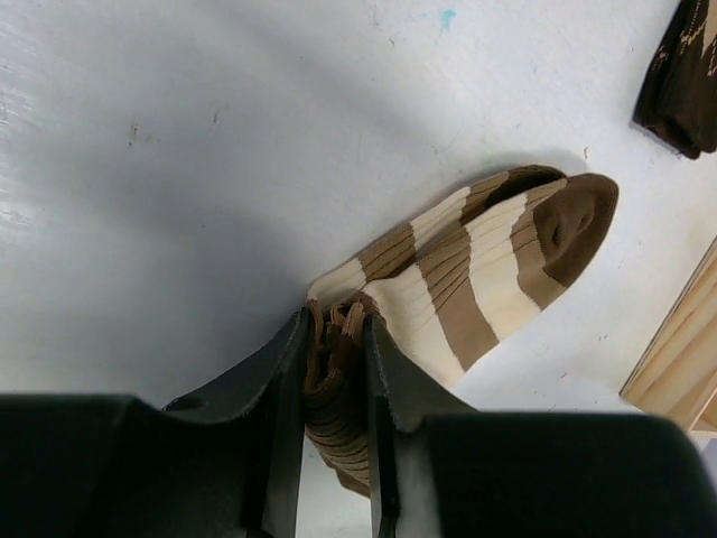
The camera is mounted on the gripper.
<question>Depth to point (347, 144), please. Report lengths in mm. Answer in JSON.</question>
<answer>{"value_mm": 138}</answer>
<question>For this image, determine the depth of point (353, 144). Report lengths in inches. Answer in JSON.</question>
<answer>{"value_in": 5.5}</answer>
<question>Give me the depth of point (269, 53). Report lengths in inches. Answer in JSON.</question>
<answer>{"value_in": 4.6}</answer>
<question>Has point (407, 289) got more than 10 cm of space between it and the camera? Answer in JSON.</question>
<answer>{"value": true}</answer>
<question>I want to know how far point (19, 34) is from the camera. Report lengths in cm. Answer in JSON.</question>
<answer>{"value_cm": 9.0}</answer>
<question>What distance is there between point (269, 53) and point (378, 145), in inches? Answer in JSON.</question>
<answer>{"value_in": 1.8}</answer>
